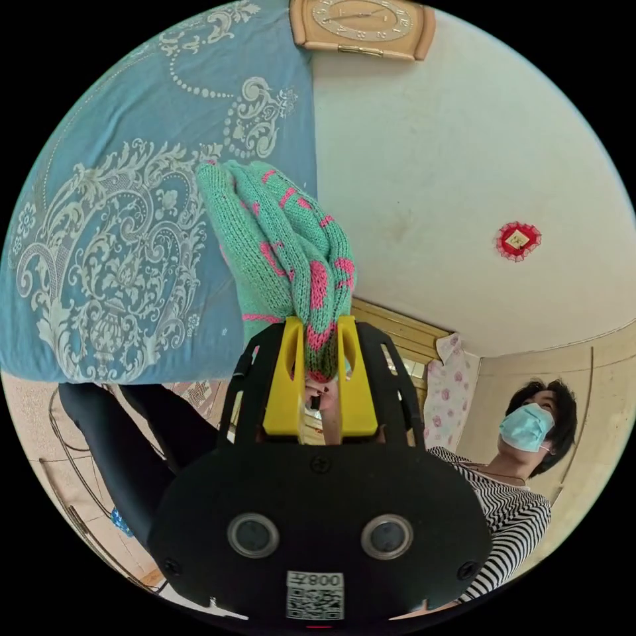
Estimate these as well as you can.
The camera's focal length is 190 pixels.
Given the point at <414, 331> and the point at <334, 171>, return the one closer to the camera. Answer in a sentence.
The point at <334, 171> is in front.
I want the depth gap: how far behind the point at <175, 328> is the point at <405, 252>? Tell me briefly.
69.2 cm.
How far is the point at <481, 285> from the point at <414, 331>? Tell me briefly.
Approximately 106.2 cm.
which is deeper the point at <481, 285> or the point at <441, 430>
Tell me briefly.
Probably the point at <441, 430>.
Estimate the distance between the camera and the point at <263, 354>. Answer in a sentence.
It's about 8.9 cm away.
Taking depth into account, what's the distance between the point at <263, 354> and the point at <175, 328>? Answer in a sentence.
It's about 51.8 cm.
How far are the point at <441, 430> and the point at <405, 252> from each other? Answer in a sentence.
They're about 201.0 cm apart.
